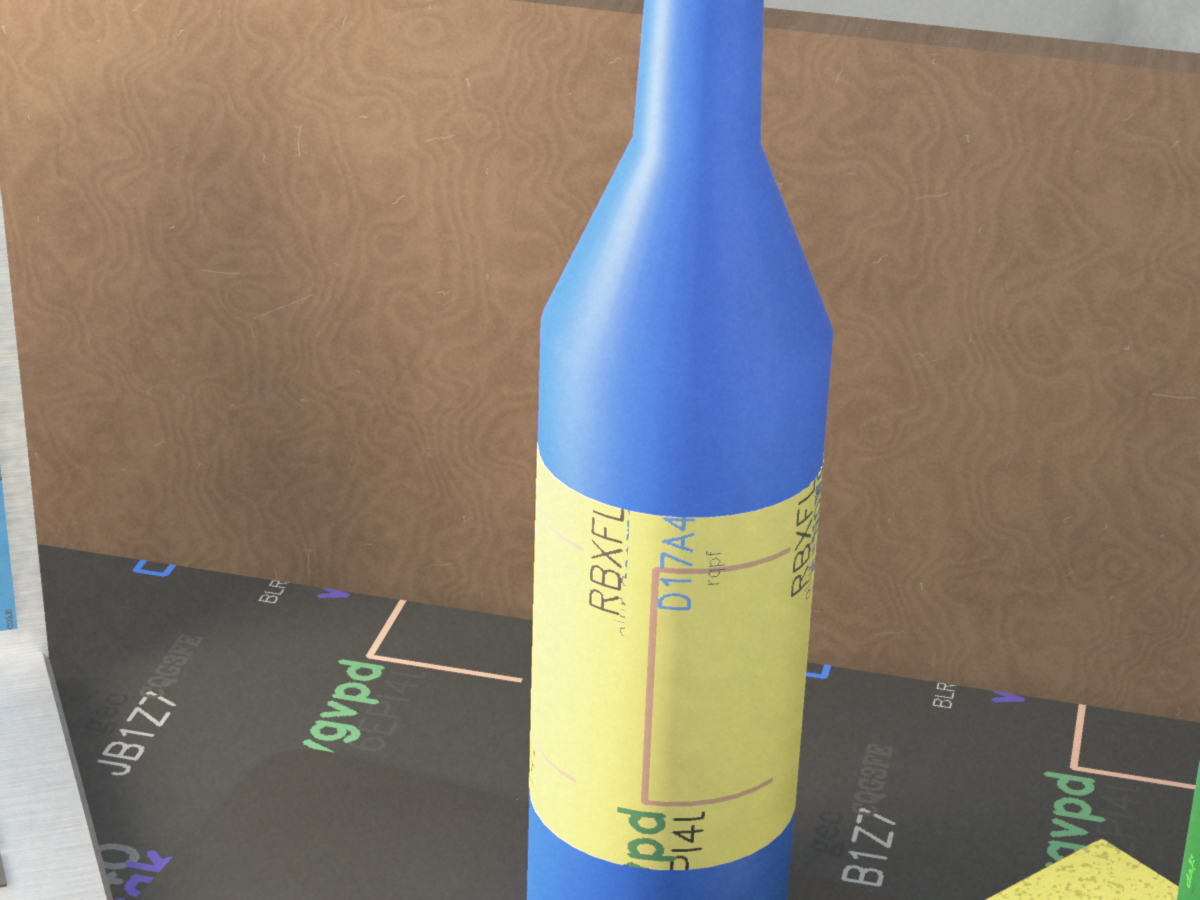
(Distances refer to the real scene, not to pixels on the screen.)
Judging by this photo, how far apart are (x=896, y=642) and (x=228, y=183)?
0.280m

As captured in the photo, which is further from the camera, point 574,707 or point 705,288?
point 574,707

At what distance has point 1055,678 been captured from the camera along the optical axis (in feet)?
2.959

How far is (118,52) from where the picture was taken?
0.879 meters

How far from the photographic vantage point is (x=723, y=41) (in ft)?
2.056

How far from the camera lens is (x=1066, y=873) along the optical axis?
73.3 cm

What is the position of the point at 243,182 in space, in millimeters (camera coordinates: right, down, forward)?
(-122, -91, 890)

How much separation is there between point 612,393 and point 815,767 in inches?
8.87

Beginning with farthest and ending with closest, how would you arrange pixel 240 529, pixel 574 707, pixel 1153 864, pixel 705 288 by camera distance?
pixel 240 529
pixel 1153 864
pixel 574 707
pixel 705 288

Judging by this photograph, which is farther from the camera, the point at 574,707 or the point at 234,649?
the point at 234,649

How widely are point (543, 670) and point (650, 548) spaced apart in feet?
0.204

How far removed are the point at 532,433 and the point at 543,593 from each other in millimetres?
214

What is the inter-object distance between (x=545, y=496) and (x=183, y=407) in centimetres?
28.7

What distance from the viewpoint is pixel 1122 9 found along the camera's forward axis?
14.186ft

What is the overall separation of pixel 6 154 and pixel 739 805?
373mm

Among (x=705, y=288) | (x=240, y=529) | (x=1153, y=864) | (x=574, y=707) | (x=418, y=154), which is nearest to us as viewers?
(x=705, y=288)

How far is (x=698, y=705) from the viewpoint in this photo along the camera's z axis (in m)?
0.687

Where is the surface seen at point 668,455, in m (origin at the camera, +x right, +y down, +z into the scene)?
(0.017, 0.001, 0.652)

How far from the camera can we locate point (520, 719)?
33.50 inches

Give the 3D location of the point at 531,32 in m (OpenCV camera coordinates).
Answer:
(-0.022, -0.135, 0.841)

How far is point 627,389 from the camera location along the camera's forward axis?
647mm

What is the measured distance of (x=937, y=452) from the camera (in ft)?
2.867
